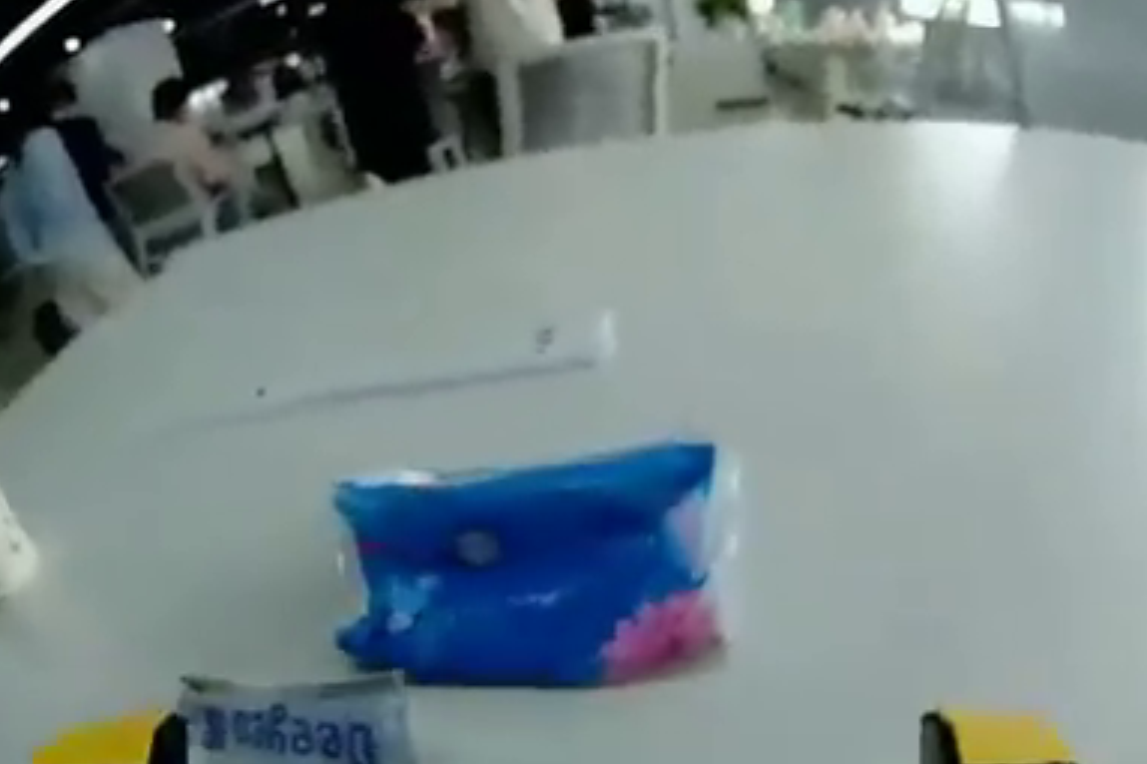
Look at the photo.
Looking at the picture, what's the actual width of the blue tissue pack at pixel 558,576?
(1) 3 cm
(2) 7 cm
2
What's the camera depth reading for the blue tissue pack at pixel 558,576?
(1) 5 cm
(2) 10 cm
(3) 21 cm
3
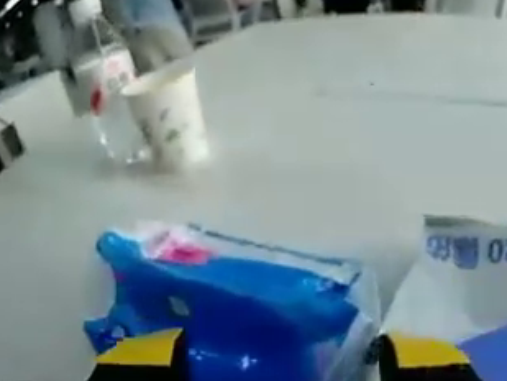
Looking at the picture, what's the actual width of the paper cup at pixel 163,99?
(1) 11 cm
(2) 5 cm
2
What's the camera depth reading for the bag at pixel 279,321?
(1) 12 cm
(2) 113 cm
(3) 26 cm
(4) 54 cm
1
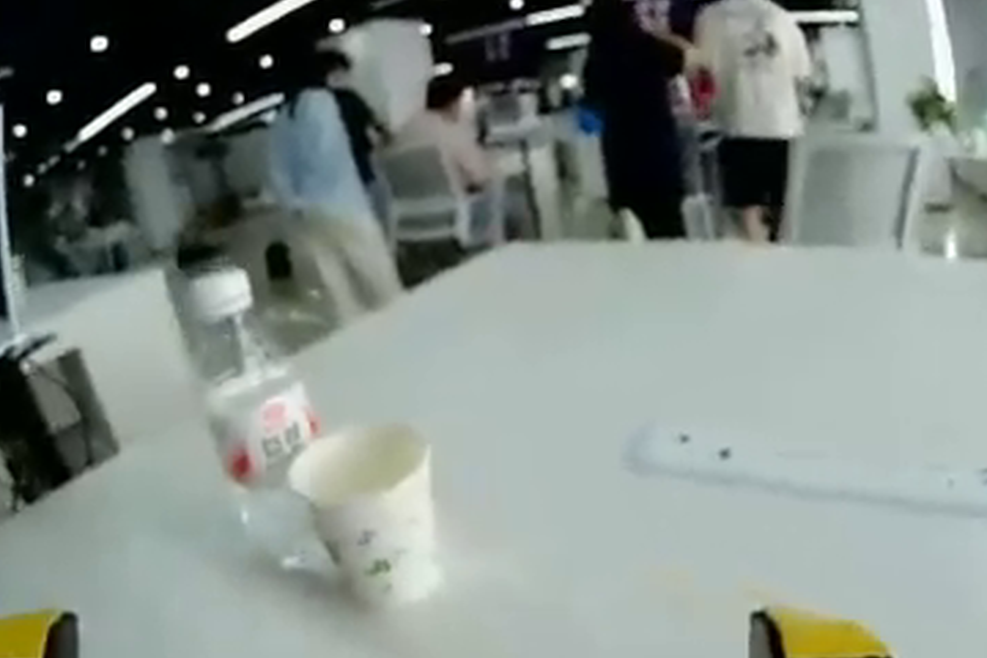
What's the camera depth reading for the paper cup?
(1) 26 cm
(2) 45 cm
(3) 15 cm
1
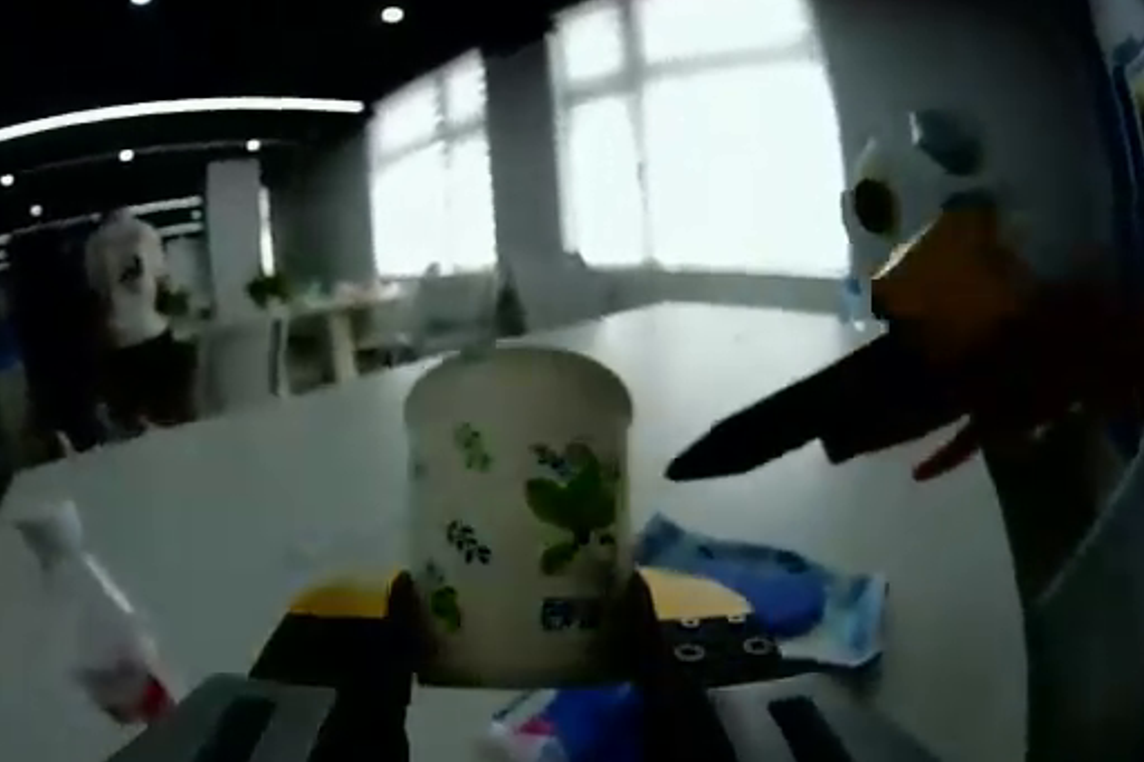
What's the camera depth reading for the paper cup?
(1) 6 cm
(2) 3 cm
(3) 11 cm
3
